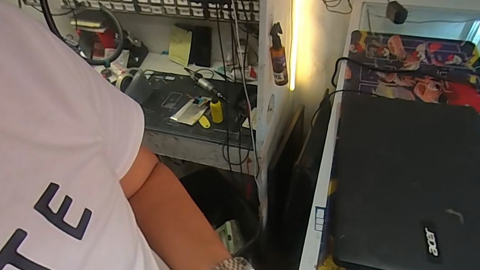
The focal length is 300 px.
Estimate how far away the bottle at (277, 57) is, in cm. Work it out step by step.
Opposite edges: (273, 23), (282, 86)
Real span ≈ 16.6 cm
Apparent span = √((282 − 273)² + (86 − 23)²) = 64 px
Distance = focal length × real span / apparent span = 300 × 16.6 / 64 = 77.8 cm
